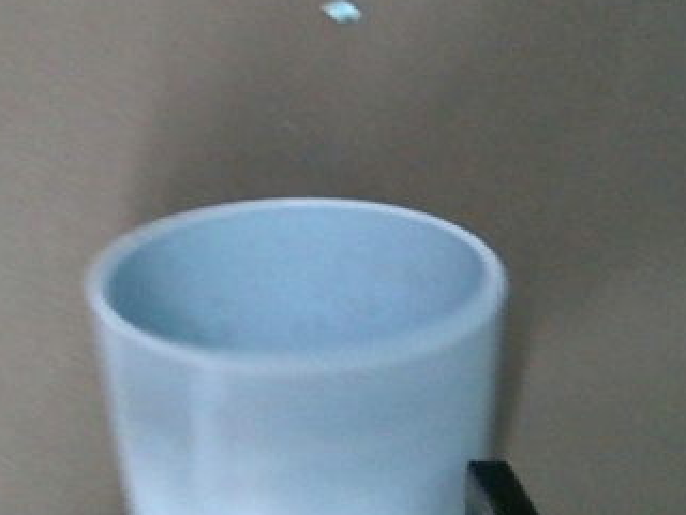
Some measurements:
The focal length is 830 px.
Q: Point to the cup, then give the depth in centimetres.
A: <299, 432>, 13.9 cm
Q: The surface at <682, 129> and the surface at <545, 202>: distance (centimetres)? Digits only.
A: 3.6
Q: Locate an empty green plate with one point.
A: empty green plate not visible
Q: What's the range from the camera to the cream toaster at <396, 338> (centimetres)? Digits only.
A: not in this picture
